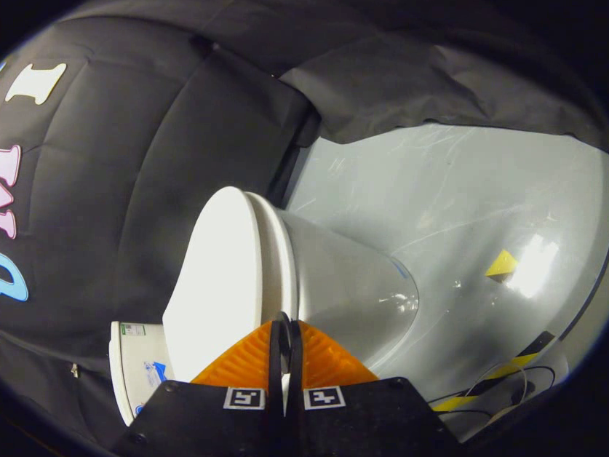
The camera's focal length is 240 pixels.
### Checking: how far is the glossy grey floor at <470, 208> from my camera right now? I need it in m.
0.393 m

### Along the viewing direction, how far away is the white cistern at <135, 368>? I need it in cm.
32.8 cm

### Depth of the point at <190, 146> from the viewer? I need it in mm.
609 mm

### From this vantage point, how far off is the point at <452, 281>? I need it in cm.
38.5 cm

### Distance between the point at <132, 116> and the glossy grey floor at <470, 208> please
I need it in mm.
863 mm

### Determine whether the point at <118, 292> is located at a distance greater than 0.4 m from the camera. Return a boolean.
true

